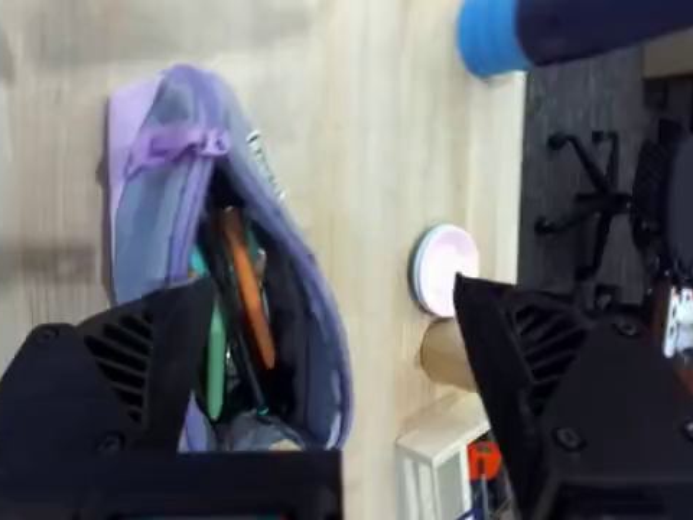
Between the surface at (579, 188) and the orange pen at pixel (246, 304), the object deeper in the scene is the surface at (579, 188).
The surface at (667, 308) has a depth from the camera of 45.3 inches.
In this image, the depth of the surface at (634, 77) is roughly 107.9 inches.
Weighing the surface at (231, 55) against the surface at (468, 75) for camera distance, the nearer is the surface at (231, 55).
The depth of the surface at (290, 366) is 12.5 inches.
The distance between the lens and the surface at (605, 188) is 90.8 inches.
The orange pen at pixel (246, 304) and the surface at (468, 75) are 12.0 inches apart.
